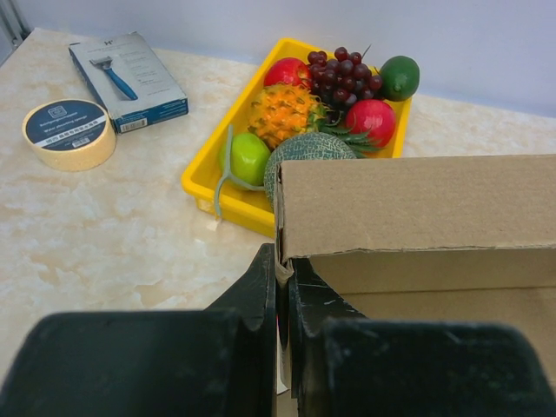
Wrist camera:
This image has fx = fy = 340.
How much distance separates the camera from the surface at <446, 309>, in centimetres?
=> ~18.3 cm
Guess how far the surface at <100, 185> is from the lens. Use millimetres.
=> ~445 mm
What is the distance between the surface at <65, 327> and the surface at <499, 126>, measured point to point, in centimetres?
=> ~78.8 cm
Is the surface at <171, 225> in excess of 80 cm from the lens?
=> no
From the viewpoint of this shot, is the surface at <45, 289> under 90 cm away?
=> yes
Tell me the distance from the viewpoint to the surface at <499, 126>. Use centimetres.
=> ~65.9 cm
